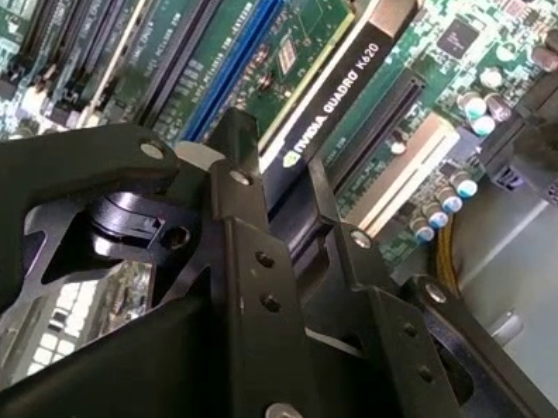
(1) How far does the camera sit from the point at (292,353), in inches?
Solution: 3.0 inches
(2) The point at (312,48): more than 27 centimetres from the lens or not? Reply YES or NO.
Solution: NO
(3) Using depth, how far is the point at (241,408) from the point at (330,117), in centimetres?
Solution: 8.3 centimetres
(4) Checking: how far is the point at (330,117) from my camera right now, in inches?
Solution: 5.2 inches
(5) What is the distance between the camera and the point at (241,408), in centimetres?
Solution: 6.4 centimetres
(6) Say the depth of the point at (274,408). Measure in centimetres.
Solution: 6.6 centimetres
